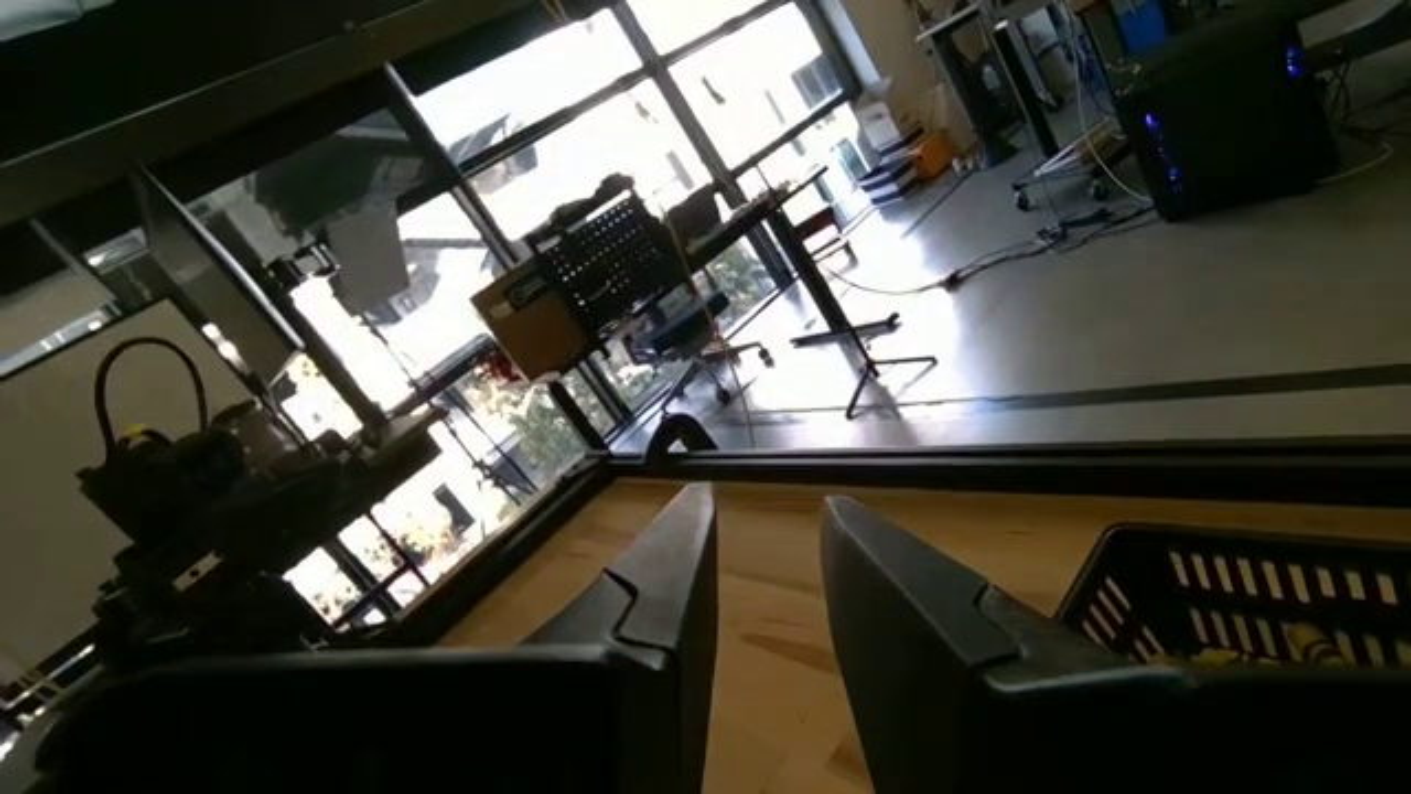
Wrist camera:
Prompt: Based on the photo, is the cardboard box @ (532, 323) narrow enough to grip with fingers that open to 40 centimeters?
Response: Yes.

Prompt: Moving the white board @ (60, 561) horizontally to reach the cardboard box @ (532, 323): right or left?
Response: Right.

Prompt: With respect to the image's vertical axis, is the white board @ (60, 561) displaced down or up from the cardboard box @ (532, 323)?
Response: Down.

